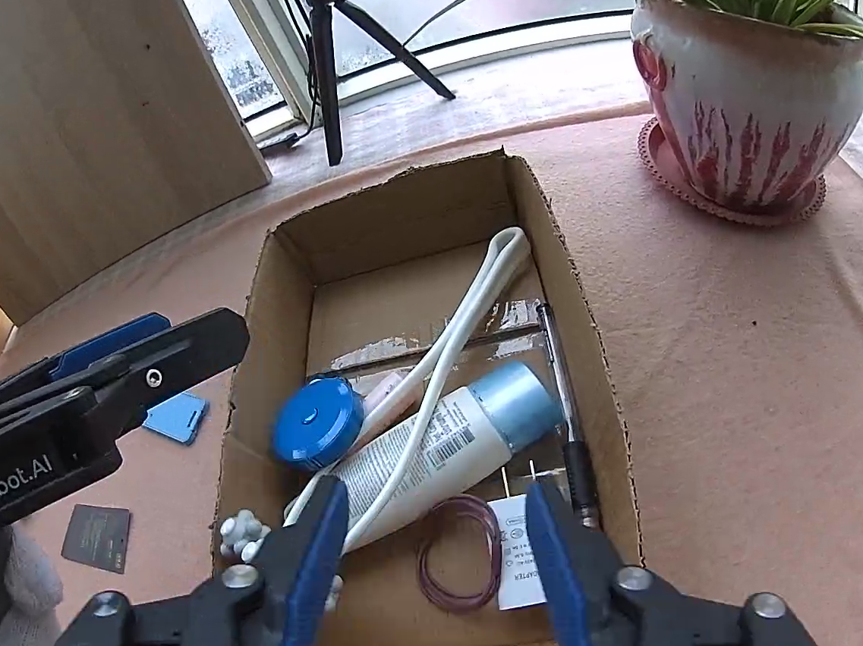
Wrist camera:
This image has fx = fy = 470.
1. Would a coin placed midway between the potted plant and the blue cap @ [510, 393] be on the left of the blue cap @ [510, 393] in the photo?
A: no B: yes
A
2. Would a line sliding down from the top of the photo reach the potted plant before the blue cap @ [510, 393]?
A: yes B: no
A
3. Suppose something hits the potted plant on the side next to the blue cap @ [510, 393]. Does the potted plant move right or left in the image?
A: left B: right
B
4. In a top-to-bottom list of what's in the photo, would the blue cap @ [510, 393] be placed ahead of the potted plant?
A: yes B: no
B
